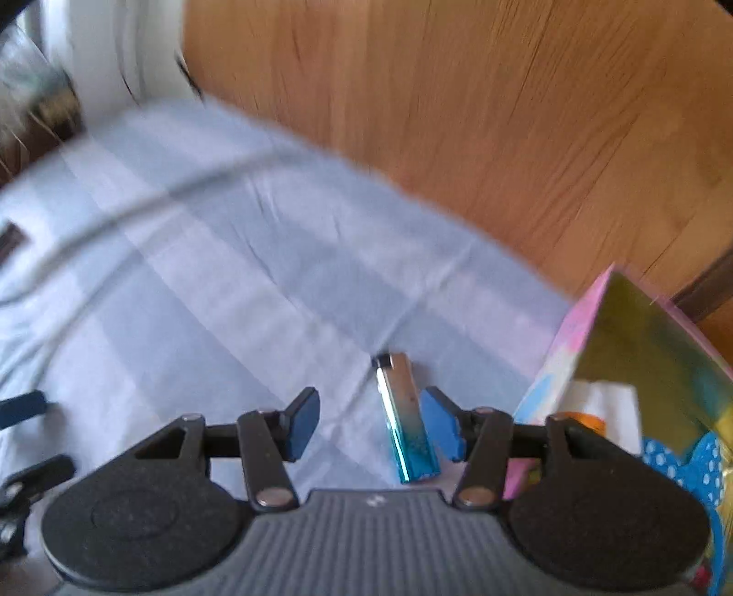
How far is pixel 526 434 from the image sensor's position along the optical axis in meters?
0.083

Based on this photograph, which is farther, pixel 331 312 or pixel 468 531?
pixel 331 312

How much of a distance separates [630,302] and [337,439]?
0.816ft

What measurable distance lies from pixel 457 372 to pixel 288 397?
11.4 cm

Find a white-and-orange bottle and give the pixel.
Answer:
(596, 408)

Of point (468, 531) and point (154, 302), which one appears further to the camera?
point (154, 302)

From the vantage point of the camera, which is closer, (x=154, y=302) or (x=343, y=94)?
(x=154, y=302)

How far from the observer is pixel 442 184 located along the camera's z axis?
0.280 meters

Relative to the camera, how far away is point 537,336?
10.33 inches

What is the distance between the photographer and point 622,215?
0.199 m

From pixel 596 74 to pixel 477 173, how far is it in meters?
0.132

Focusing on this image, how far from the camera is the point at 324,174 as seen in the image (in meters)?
0.331

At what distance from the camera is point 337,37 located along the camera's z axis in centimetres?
21.0

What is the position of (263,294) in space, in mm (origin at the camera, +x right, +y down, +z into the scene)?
(-81, -17, 236)

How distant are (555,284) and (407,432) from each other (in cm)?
20.1

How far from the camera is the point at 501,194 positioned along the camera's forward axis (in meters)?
0.253

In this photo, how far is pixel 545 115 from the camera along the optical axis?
181 mm

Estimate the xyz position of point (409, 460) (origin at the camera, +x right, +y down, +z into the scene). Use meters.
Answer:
(0.019, 0.079, 0.175)

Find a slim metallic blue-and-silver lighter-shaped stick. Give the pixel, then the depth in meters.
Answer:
(406, 417), 0.189 meters
